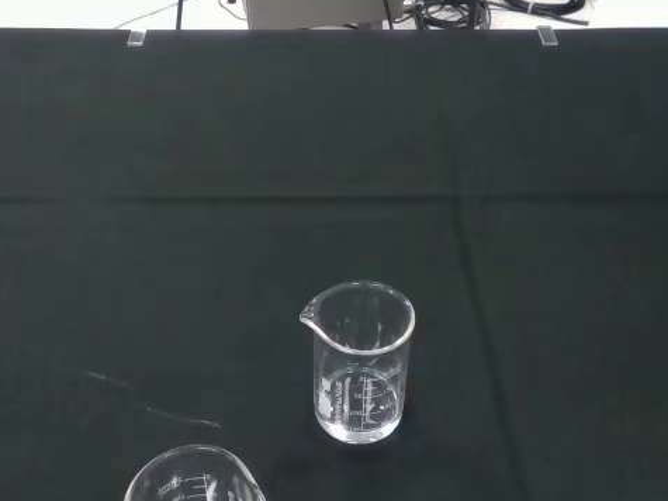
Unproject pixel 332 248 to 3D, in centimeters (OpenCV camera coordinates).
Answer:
(-0.1, -0.2, 75.4)

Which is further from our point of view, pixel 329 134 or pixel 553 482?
pixel 329 134

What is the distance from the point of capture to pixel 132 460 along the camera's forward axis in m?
0.59

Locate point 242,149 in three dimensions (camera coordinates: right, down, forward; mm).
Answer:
(-92, -102, 863)

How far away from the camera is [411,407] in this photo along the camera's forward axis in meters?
0.63

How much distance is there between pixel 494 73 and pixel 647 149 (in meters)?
0.20

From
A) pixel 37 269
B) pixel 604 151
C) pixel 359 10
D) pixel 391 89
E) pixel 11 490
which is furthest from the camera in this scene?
pixel 359 10

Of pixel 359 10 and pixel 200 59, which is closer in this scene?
pixel 200 59

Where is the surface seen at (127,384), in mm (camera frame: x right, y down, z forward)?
(-152, 99, 638)

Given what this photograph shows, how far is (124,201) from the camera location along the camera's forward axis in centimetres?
79.8

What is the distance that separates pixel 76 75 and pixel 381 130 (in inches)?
13.88

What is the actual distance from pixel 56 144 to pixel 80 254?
17.3 centimetres

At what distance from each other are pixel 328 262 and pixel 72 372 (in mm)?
226

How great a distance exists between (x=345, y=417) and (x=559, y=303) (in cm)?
22.5

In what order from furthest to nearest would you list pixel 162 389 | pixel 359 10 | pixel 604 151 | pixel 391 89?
1. pixel 359 10
2. pixel 391 89
3. pixel 604 151
4. pixel 162 389

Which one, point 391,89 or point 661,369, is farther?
point 391,89

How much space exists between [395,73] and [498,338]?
0.41m

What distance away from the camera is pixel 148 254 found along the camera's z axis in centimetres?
74.6

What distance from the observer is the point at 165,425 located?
61.2 centimetres

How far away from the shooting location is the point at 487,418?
2.036 feet

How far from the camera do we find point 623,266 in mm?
743

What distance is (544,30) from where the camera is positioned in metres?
1.06

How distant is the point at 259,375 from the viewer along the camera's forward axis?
0.65m
